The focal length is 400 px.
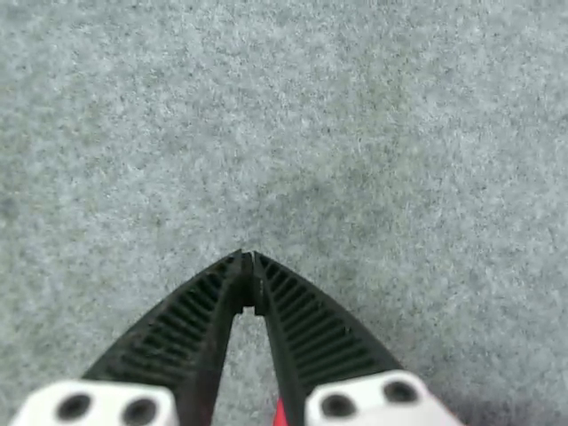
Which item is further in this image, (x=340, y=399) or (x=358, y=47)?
(x=358, y=47)

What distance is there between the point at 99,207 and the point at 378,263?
12.3 cm

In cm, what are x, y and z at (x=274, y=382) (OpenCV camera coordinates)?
(-0.2, 7.4, 17.1)

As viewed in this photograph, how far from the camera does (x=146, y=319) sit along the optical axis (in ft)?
0.319

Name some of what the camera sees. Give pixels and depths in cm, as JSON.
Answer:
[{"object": "table", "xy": [373, 124], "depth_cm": 18.8}]

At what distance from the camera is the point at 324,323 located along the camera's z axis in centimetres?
9.8

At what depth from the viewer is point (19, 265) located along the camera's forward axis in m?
0.167

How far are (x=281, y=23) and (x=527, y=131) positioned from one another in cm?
12.8

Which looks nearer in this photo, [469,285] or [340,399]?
[340,399]

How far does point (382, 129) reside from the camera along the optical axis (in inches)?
7.40

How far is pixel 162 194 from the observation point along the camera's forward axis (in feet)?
0.577

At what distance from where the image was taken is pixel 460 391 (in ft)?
0.567

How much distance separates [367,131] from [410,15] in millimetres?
63

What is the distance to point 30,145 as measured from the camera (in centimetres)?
17.4

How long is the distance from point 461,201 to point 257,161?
0.095m

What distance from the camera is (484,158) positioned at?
7.45 inches

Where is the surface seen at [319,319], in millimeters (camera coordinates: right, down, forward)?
(10, 28, 101)
